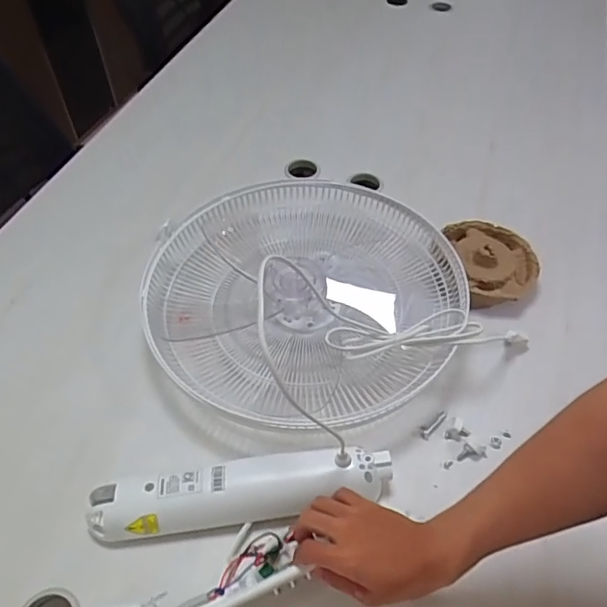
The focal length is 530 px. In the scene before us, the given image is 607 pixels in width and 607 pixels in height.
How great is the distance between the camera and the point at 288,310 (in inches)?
29.12

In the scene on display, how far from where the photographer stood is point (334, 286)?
729 mm

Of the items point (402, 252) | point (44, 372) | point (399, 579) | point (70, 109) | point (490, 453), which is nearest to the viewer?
point (399, 579)

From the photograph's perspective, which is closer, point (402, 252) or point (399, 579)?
point (399, 579)

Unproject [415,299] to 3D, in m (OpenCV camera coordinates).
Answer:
(0.164, -0.007, 0.777)

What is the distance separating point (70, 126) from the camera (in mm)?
2001

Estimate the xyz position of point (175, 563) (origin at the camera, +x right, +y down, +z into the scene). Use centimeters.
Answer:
(-16.9, 34.5, 70.4)

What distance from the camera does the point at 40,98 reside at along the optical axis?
185.6 centimetres

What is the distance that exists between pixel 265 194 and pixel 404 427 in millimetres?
431

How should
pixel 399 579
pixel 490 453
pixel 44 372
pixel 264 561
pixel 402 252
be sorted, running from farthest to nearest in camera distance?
1. pixel 402 252
2. pixel 44 372
3. pixel 490 453
4. pixel 264 561
5. pixel 399 579

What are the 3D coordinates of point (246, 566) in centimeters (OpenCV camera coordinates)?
(-5.8, 26.4, 53.5)

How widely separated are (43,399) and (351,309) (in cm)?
44.2

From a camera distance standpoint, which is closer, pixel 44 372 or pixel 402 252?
pixel 44 372

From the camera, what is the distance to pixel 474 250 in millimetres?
828

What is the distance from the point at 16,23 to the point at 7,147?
3.004 ft

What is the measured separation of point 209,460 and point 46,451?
226 mm

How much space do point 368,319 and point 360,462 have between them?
0.207m

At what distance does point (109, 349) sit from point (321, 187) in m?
0.414

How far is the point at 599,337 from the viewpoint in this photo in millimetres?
801

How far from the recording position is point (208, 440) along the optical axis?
68.2 centimetres

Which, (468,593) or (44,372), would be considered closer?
(468,593)

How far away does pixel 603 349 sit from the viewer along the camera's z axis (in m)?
0.786

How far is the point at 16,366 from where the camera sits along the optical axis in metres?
0.730
